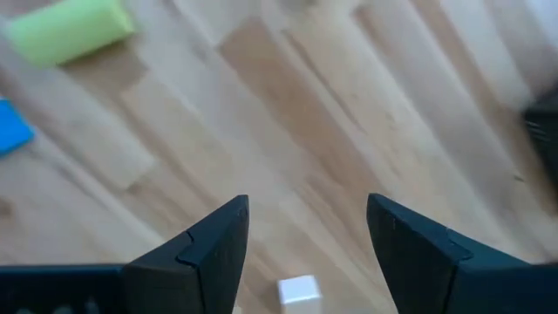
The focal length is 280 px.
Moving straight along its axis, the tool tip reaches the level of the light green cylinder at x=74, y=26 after 89 mm.
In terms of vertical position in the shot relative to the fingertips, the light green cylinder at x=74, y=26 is further up.
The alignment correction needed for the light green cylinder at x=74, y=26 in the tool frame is 137 mm to the left and 70 mm up.
